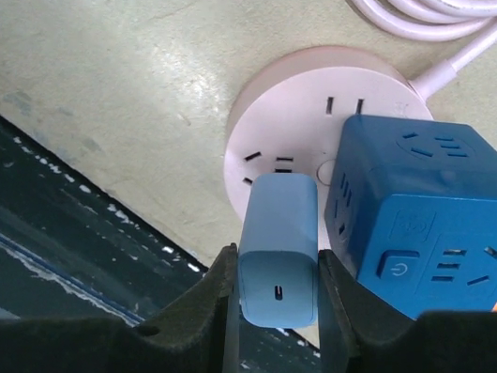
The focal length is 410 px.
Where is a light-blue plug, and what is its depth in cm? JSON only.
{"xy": [278, 251], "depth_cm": 13.2}
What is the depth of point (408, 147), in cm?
14.9
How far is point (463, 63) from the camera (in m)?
0.18
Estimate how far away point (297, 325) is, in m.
0.15
